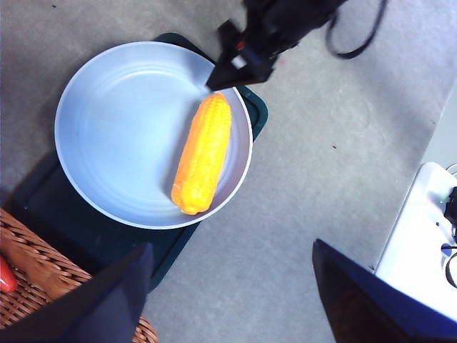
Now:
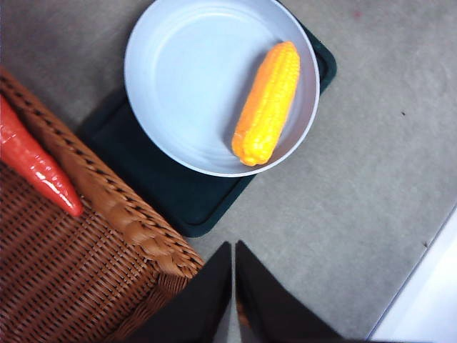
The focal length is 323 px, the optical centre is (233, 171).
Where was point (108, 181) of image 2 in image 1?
[40, 252]
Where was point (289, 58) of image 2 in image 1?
[219, 108]
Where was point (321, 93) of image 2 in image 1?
[256, 136]
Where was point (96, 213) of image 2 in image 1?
[32, 285]
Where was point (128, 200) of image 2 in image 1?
[61, 269]
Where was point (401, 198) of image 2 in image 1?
[343, 226]
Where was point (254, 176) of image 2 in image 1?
[199, 223]
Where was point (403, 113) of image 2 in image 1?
[334, 147]
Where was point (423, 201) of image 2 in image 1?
[364, 227]
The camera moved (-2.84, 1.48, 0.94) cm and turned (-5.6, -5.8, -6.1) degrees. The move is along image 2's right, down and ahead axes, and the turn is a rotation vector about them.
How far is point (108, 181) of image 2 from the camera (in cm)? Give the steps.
Match in image 1: (40, 252)
Lens distortion: small
With the camera's turn undone = (40, 252) rotated by (5.6, 5.8, 6.1) degrees = (79, 198)
Shift in x = 79 - 108 = -29 px
Pixels from centre = 79 - 233 = -154 px
Depth = (focal length × move right - pixels from centre × move ahead) / shift = (323 × (-2.84) - (-154) × 0.94) / (-29) = (-917.32 - (-144.76)) / (-29) = -772.56 / (-29) = 26.6 cm
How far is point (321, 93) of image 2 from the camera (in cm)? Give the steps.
Match in image 1: (256, 136)
Lens distortion: small
With the camera's turn undone = (256, 136) rotated by (5.6, 5.8, 6.1) degrees = (295, 107)
Shift in x = 295 - 321 = -26 px
Pixels from centre = 295 - 233 = 62 px
Depth = (focal length × move right - pixels from centre × move ahead) / shift = (323 × (-2.84) - 62 × 0.94) / (-26) = (-917.32 - 58.28) / (-26) = -975.6 / (-26) = 37.5 cm
